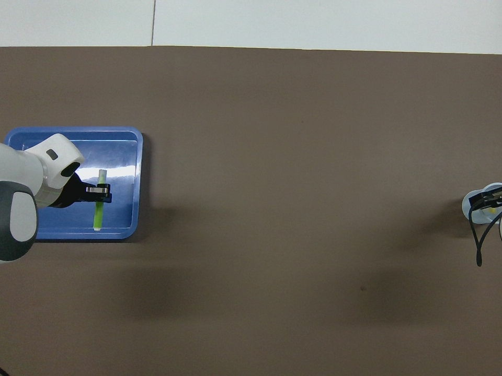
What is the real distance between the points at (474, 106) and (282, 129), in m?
0.497
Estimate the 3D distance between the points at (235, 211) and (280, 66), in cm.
39.1
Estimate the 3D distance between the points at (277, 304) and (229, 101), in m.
0.519
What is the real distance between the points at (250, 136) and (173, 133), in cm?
19.3
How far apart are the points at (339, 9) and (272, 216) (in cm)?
58.0
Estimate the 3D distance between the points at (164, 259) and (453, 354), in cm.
70.8
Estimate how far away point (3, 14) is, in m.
0.945
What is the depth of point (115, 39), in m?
0.933
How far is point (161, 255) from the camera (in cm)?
85.0
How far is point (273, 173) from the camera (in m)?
0.888
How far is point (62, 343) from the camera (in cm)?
81.7
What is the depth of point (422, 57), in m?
0.934
